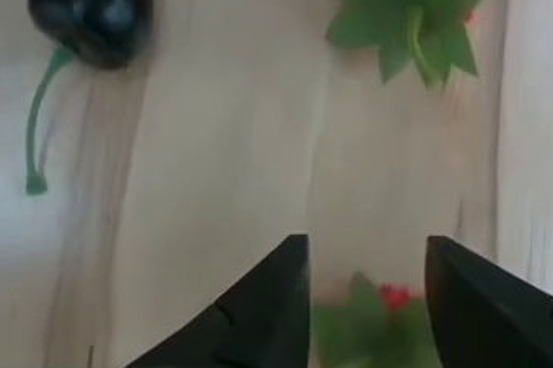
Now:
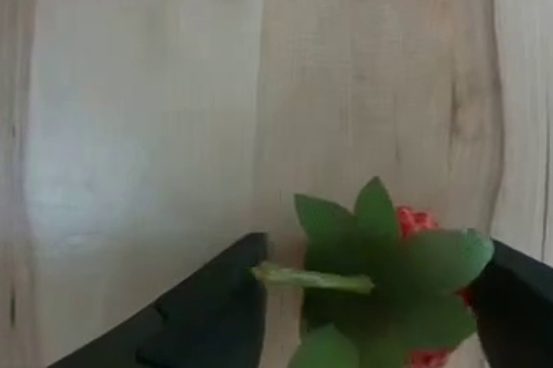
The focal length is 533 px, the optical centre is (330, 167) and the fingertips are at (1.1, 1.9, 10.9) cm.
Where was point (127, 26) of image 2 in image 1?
[211, 135]
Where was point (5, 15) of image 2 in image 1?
[117, 120]
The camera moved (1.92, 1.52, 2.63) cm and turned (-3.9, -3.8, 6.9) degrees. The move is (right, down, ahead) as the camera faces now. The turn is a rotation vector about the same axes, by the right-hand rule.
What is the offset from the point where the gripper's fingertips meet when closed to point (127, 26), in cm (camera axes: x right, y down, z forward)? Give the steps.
Same point in image 1: (211, 135)
Lens distortion: small
With the camera's turn undone = (211, 135) rotated by (3.9, 3.8, -6.9) degrees = (242, 111)
Shift in x = 242 - 127 = 115 px
Pixels from centre = 242 - 330 = -88 px
Depth = (focal length * move right - pixels from centre * move ahead) / shift = (533 * 1.92 - (-88) * 2.63) / 115 = (1023.36 - (-231.44)) / 115 = 1254.8 / 115 = 10.9 cm
Right of the camera = (x - centre x) * depth / focal length = (127 - 330) * 10.9 / 533 = -4.2 cm
Down from the camera = (y - centre y) * depth / focal length = (26 - 167) * 10.9 / 533 = -2.9 cm
From the fingertips = (right, down, depth) - fingertips = (-4.2, -2.9, 10.9) - (1.1, 1.9, 10.9) = (-5.3, -4.8, 0.0) cm
Between the fingers? no
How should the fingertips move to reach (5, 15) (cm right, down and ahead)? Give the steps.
Same point in image 1: (117, 120)
Lens distortion: small
With the camera's turn undone = (117, 120) rotated by (3.9, 3.8, -6.9) degrees = (150, 108)
Shift in x = 150 - 5 = 145 px
Pixels from centre = 150 - 330 = -180 px
Depth = (focal length * move right - pixels from centre * move ahead) / shift = (533 * 1.92 - (-180) * 2.63) / 145 = (1023.36 - (-473.4)) / 145 = 1496.76 / 145 = 10.3 cm
Right of the camera = (x - centre x) * depth / focal length = (5 - 330) * 10.3 / 533 = -6.3 cm
Down from the camera = (y - centre y) * depth / focal length = (15 - 167) * 10.3 / 533 = -2.9 cm
From the fingertips = (right, down, depth) - fingertips = (-6.3, -2.9, 10.3) - (1.1, 1.9, 10.9) = (-7.4, -4.8, -0.6) cm
Between the fingers? no
